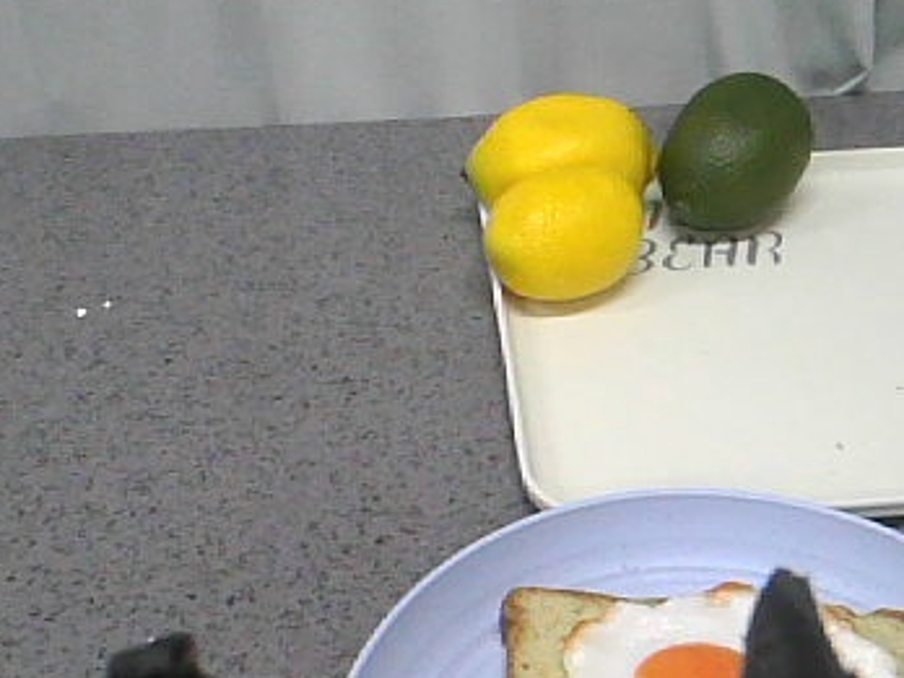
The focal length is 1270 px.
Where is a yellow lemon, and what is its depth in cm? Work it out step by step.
Location: (562, 232)
Edge pixels: (484, 233), (640, 233)
Size in pixels = 640 - 484 = 156 px
Real size ~ 6.8 cm
Distance from the camera = focal length * real size / size in pixels = 1270 * 6.8 / 156 = 55.4 cm
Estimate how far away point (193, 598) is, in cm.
43.9
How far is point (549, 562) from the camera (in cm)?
41.7
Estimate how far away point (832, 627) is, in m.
0.378
